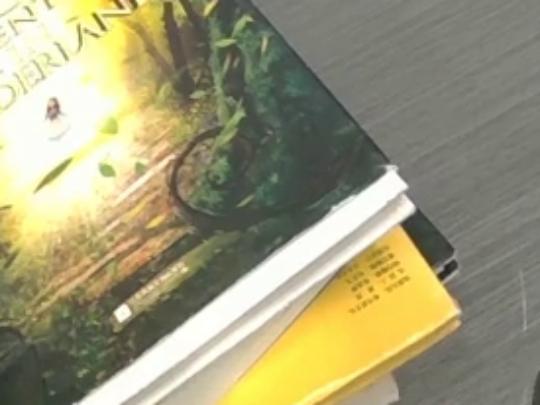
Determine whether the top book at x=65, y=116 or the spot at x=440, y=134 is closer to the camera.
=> The top book at x=65, y=116.
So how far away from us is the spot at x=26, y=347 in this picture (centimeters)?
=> Approximately 14.3 cm.
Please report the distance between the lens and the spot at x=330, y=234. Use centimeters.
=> Approximately 22.1 cm.
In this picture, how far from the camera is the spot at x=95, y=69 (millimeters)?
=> Approximately 275 mm.
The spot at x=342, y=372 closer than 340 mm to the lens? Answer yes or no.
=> Yes.
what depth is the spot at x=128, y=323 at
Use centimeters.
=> Approximately 23.0 cm.
